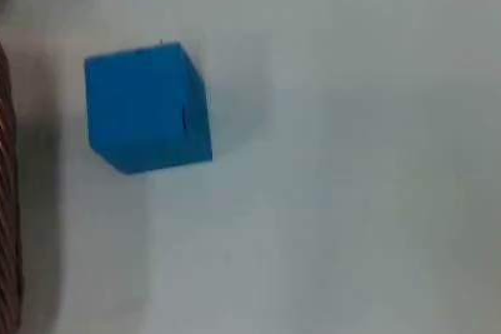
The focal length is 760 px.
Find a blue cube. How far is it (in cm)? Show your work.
Location: (145, 94)
Opposite edges: (136, 50), (156, 168)
Size in the image = sqrt((156 - 136)^2 + (168 - 50)^2) = 120 px
Real size: about 6.2 cm
Distance = focal length * real size / size in the image = 760 * 6.2 / 120 = 39.3 cm
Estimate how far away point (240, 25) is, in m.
0.44
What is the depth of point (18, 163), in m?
0.43
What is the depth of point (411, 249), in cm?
39.4
